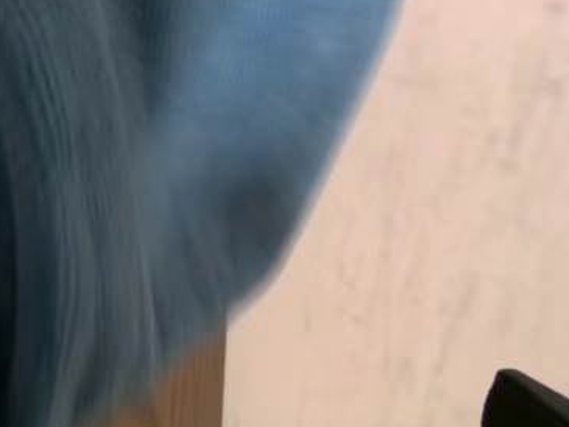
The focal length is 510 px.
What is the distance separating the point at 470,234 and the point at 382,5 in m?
0.13

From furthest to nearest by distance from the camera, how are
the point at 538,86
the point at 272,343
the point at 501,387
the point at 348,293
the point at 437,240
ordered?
1. the point at 272,343
2. the point at 348,293
3. the point at 437,240
4. the point at 538,86
5. the point at 501,387

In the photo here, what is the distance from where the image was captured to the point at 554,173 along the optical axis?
0.813ft

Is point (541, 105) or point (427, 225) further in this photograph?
point (427, 225)

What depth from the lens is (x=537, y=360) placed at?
0.936 feet

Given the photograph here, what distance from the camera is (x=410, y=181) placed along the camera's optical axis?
0.925ft

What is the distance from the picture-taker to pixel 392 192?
0.29 metres

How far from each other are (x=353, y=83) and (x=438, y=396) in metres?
0.20

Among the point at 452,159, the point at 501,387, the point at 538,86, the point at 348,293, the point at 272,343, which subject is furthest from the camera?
the point at 272,343

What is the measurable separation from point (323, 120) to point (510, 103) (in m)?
0.09

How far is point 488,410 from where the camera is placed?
9.8 cm

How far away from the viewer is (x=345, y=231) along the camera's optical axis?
313mm

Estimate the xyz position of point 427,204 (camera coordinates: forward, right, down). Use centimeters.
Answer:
(28.2, 7.7, -0.5)

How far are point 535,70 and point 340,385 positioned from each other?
23.5 cm

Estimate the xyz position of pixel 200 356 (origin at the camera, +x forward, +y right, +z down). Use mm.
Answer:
(366, -62, 104)

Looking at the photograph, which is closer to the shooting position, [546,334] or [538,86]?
[538,86]

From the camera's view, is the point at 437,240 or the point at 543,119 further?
the point at 437,240

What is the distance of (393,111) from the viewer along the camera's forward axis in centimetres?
27.2

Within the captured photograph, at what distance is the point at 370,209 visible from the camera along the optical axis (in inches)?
11.79

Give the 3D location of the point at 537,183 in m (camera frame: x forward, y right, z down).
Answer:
(0.253, 0.121, -0.015)

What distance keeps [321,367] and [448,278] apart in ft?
0.39

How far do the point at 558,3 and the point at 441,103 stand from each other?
63 mm

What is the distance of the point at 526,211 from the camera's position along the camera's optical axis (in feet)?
0.85
